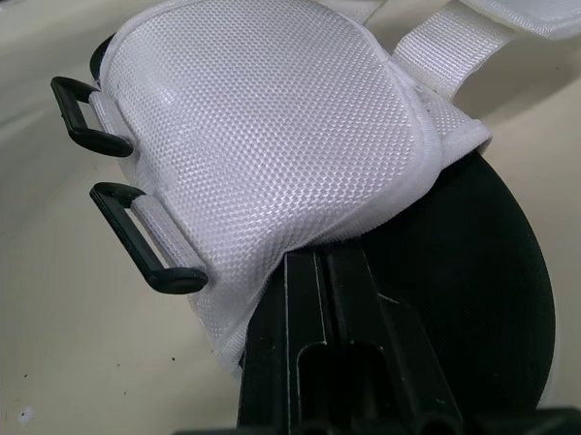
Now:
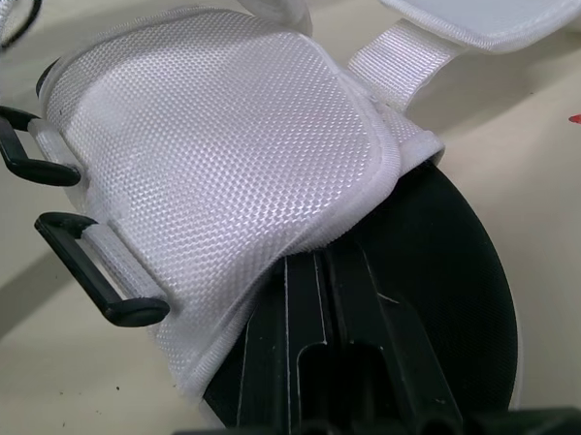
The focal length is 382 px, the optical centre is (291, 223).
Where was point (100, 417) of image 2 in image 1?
[152, 404]
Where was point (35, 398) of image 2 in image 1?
[86, 386]
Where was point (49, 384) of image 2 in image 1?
[99, 372]
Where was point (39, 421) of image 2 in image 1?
[92, 409]
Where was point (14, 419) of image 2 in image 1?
[67, 406]
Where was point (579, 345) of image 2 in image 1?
out of view
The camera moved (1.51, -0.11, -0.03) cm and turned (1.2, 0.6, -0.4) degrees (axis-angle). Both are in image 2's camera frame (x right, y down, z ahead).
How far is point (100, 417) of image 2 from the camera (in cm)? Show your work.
Match in image 1: (152, 404)
Lens distortion: small
With the camera's turn undone = (152, 404) rotated by (-1.2, -0.6, 0.4) degrees = (145, 414)
Shift in x = 145 - 100 = 45 px
Pixels from centre = 145 - 291 = -146 px
Depth = (focal length * move right - pixels from centre * move ahead) / shift = (382 * 1.51 - (-146) * (-0.03)) / 45 = (576.82 - 4.38) / 45 = 572.44 / 45 = 12.7 cm
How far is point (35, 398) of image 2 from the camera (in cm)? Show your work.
Match in image 1: (86, 386)
Lens distortion: small
With the camera's turn undone = (86, 386) rotated by (-1.2, -0.6, 0.4) degrees = (78, 395)
Shift in x = 78 - 35 = 43 px
Pixels from centre = 78 - 291 = -213 px
Depth = (focal length * move right - pixels from centre * move ahead) / shift = (382 * 1.51 - (-213) * (-0.03)) / 43 = (576.82 - 6.39) / 43 = 570.43 / 43 = 13.3 cm
